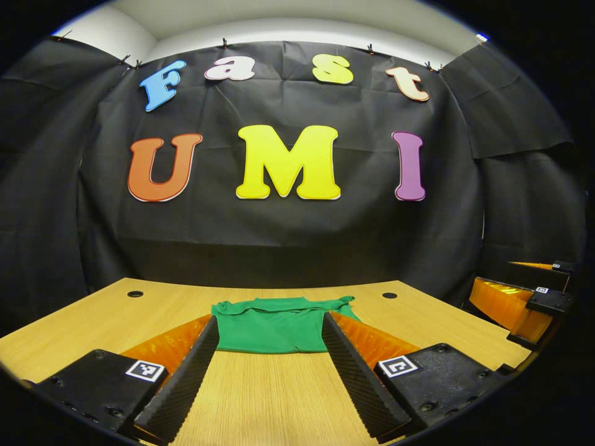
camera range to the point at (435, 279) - 69.4cm.
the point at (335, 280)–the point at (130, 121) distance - 109.1cm.
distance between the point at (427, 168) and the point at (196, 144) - 86.9cm.
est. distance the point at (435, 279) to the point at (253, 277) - 76.8cm.
